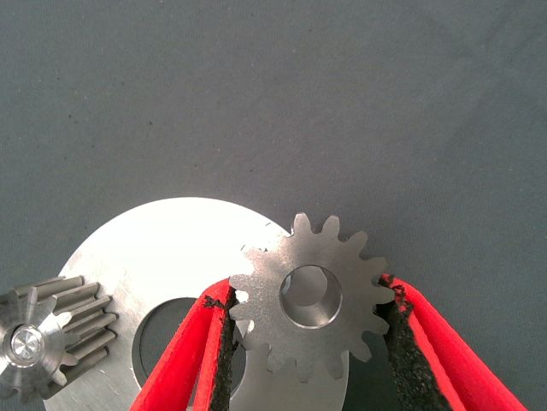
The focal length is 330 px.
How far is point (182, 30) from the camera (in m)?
0.157
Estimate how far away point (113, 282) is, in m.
0.145
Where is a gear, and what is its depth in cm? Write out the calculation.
Position in the image: (312, 317)
Edge pixels: (245, 346), (375, 258)
Size in the image = √((375 − 245)² + (346 − 258)²) = 157 px
Actual size ≈ 3.7 cm
Distance from the camera = focal length × actual size ÷ size in the image = 330 × 3.7 ÷ 157 = 7.8 cm
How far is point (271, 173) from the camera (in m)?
0.152
